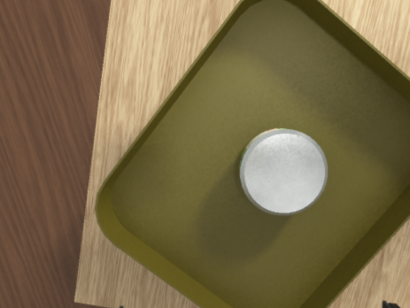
[INFO] the tray at (208,132) z distance from camera: 31.2 centimeters
[INFO] straight-line distance point (33,17) to the tray at (208,132): 21.0 centimeters
[INFO] estimated depth of the can at (282,171): 27.5 centimeters
